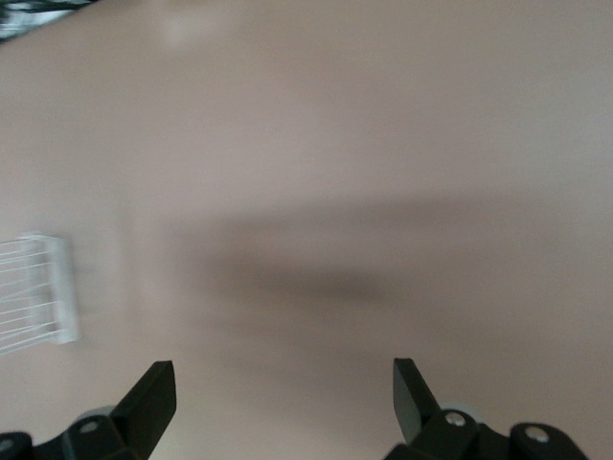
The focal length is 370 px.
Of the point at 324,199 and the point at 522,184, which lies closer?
the point at 522,184

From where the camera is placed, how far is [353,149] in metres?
0.42

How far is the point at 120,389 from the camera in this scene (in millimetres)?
733

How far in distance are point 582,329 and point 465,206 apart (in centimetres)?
15.3

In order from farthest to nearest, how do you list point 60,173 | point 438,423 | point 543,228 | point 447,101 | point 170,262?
point 60,173 → point 170,262 → point 447,101 → point 543,228 → point 438,423

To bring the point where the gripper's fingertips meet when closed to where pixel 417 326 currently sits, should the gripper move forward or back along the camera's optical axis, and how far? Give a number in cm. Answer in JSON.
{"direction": "forward", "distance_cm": 25.0}

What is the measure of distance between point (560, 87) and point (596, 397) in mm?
282

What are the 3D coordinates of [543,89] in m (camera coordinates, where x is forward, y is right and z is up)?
(0.328, 0.210, 0.127)

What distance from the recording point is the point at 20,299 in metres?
0.83

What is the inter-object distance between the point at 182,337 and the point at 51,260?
0.39m

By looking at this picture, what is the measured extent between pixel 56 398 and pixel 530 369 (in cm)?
100.2

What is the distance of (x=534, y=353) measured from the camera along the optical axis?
36.0 centimetres

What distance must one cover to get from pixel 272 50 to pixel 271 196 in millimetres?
183

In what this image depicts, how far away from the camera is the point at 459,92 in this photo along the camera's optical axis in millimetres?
363

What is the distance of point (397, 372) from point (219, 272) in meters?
0.45

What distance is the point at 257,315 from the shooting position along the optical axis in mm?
527

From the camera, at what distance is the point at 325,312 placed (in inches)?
18.55

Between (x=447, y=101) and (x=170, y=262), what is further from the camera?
(x=170, y=262)

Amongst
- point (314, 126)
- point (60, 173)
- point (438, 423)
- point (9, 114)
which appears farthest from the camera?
point (9, 114)

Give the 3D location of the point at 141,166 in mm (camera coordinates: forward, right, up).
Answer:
(609, -277, 108)

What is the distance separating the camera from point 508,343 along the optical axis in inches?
14.62

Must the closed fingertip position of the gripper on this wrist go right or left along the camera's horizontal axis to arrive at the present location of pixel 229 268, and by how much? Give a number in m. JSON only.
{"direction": "left", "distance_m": 0.105}

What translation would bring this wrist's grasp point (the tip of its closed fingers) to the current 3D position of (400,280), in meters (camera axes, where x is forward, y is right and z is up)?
(0.253, 0.114, 0.005)

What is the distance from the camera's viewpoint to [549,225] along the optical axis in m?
0.34

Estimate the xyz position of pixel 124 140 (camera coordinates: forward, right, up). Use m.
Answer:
(0.621, -0.310, 0.154)

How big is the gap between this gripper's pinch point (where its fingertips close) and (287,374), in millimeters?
377

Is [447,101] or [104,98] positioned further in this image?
[104,98]
